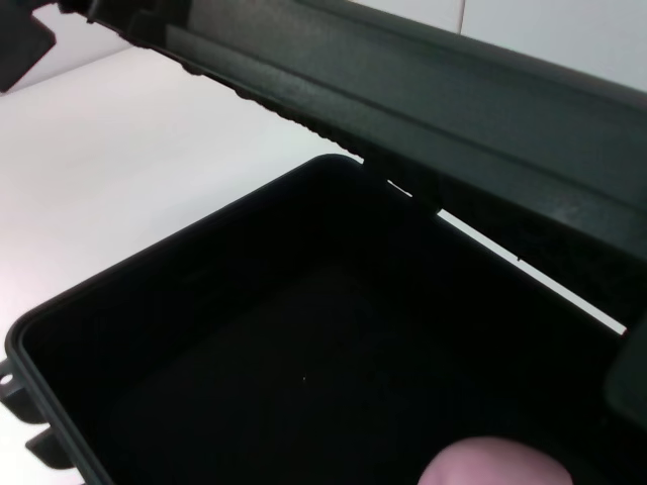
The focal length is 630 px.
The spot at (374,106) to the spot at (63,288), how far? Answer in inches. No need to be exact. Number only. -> 13
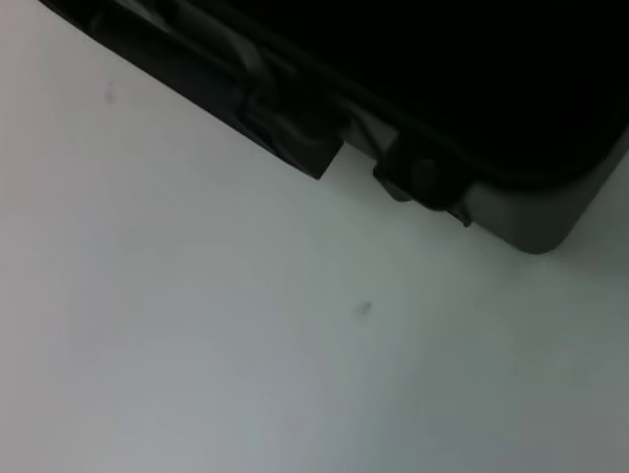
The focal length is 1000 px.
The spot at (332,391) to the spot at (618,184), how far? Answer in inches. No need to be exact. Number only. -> 4
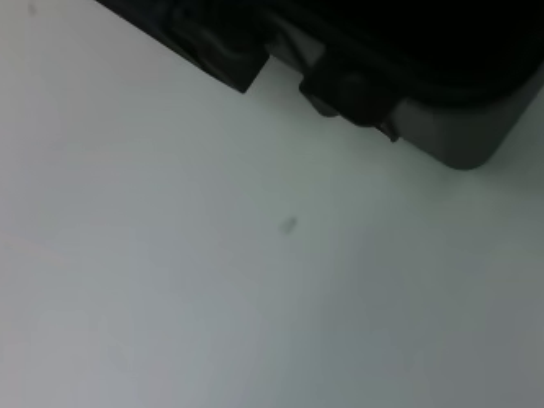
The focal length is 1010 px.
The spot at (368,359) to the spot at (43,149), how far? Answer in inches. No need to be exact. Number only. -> 5
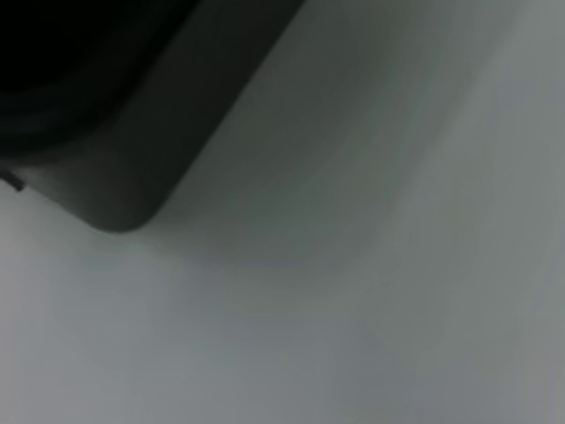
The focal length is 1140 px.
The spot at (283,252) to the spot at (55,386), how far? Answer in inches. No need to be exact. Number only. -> 2
